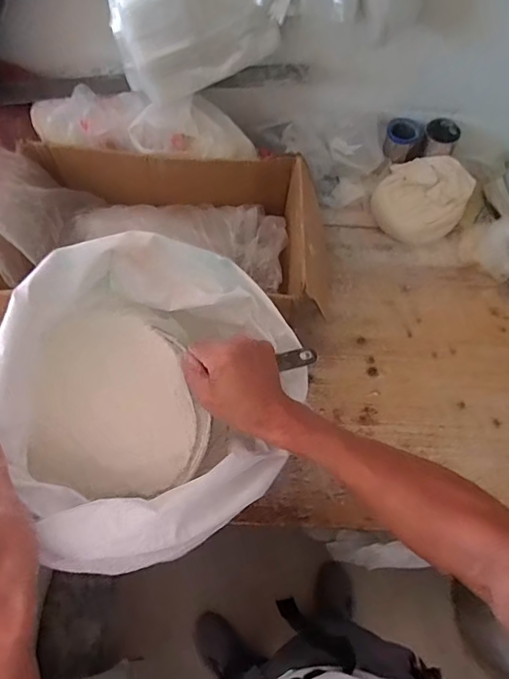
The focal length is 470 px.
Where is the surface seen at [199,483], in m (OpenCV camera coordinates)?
(-0.053, 0.136, 0.446)

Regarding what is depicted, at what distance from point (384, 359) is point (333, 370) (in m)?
0.105

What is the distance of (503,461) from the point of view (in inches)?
33.77

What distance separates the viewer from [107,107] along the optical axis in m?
0.846

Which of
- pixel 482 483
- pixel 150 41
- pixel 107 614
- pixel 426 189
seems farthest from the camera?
pixel 107 614

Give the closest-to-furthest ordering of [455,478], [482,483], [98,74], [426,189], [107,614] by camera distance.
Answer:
1. [455,478]
2. [482,483]
3. [98,74]
4. [426,189]
5. [107,614]

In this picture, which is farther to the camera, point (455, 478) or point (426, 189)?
point (426, 189)

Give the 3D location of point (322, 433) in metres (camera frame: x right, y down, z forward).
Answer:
(0.067, 0.093, 0.464)

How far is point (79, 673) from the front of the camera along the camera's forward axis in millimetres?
1254

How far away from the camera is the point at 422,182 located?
0.999 meters

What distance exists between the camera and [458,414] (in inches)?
35.13

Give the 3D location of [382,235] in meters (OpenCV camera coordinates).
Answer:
(0.287, -0.232, 1.048)

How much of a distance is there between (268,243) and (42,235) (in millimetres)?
394

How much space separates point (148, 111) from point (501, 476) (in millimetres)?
894

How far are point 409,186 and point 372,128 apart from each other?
0.144 metres

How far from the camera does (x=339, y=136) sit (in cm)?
99.3

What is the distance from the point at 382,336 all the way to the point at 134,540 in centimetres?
68.2

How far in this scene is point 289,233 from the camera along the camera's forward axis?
904 mm

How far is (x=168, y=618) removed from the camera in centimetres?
130.5

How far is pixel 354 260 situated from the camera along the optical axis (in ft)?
3.361

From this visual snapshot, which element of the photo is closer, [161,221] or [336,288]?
[161,221]

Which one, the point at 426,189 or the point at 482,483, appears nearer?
the point at 482,483

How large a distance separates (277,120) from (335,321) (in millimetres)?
423
